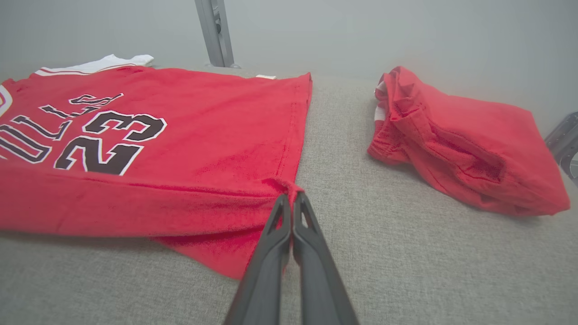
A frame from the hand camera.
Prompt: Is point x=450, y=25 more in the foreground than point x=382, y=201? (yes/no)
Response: no

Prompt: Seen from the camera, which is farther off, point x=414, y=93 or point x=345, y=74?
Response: point x=345, y=74

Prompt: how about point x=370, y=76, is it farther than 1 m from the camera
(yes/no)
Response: no

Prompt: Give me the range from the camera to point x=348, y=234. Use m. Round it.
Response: 0.15 m

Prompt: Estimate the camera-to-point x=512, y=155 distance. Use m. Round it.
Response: 0.15 m

